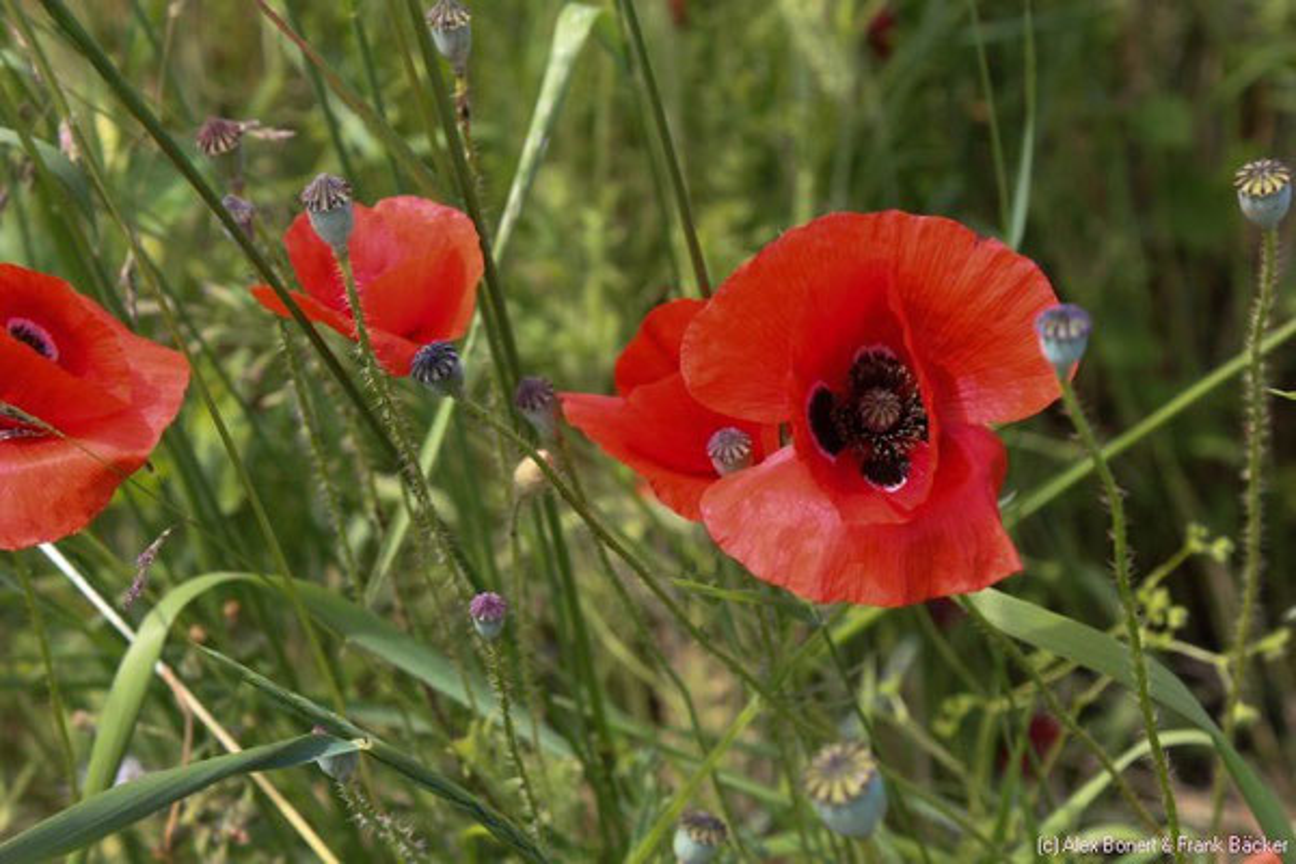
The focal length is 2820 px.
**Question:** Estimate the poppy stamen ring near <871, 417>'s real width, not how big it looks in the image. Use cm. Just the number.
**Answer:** 3

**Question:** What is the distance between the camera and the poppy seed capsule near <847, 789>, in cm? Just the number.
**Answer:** 47

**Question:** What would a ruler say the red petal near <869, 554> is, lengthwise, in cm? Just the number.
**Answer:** 5

